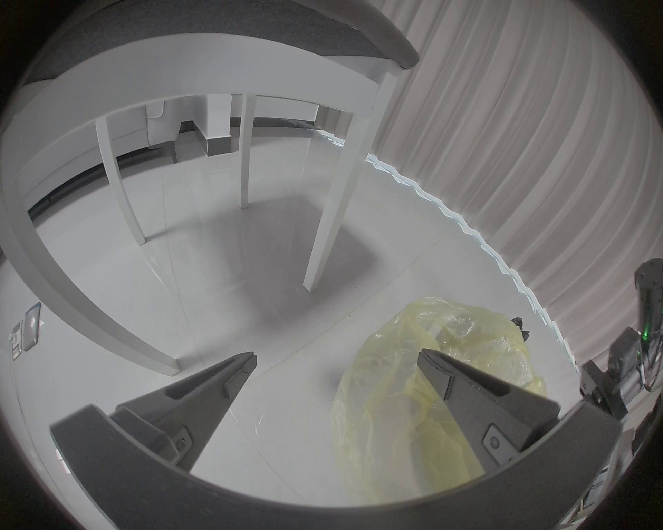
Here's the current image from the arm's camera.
What's the depth of the spot at (x=302, y=389) in this frame? Reply in plain English.
Answer: I'd estimate 28.0 cm.
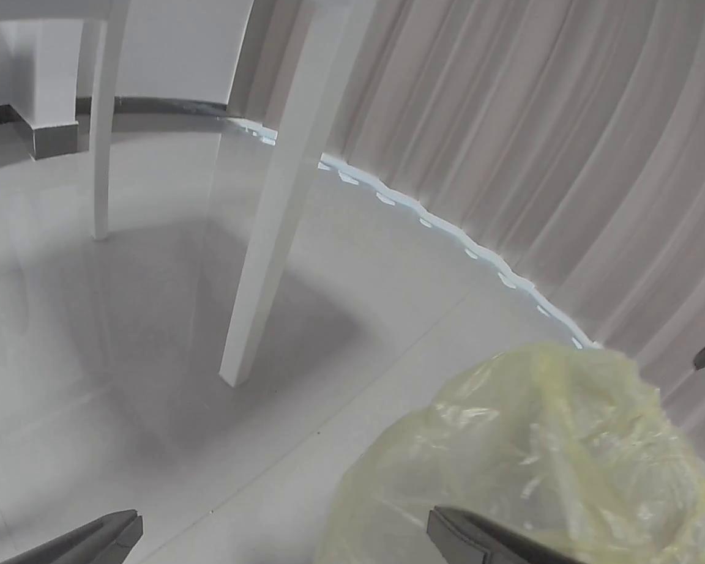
What's the depth of the spot at (x=204, y=237) in this frame? Reply in plain English.
Answer: I'd estimate 57.1 cm.
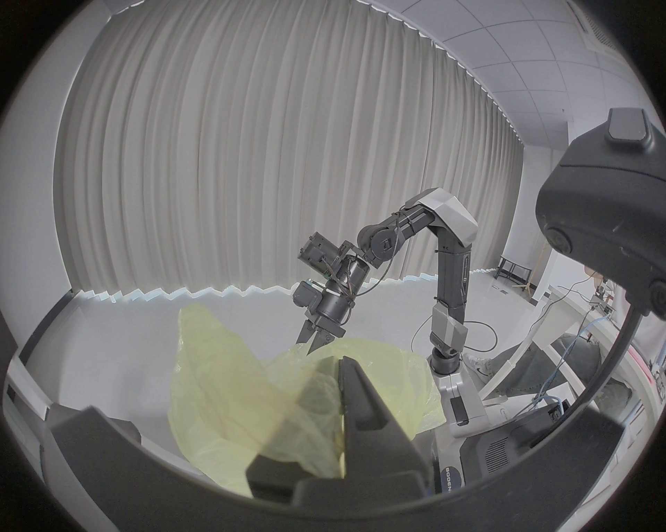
What's the depth of the spot at (x=391, y=118) in this frame? Reply in plain English.
Answer: I'd estimate 112.7 cm.
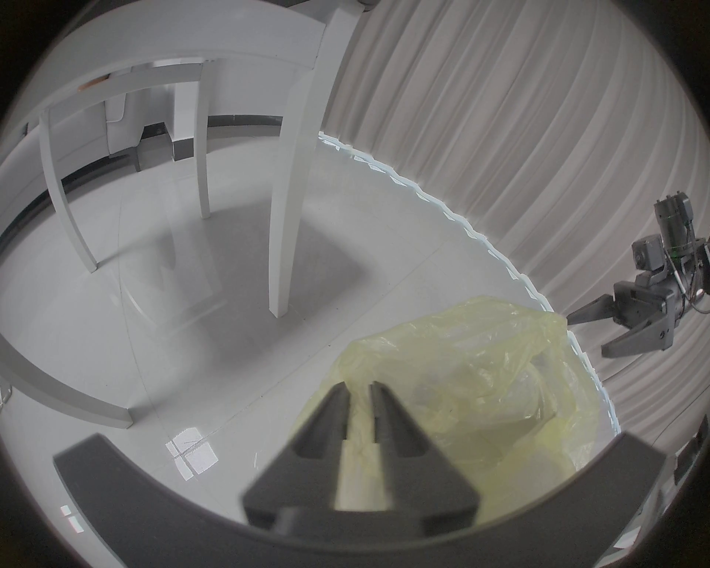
What's the depth of the spot at (x=351, y=109) in this frame? Reply in plain English.
Answer: I'd estimate 116.7 cm.
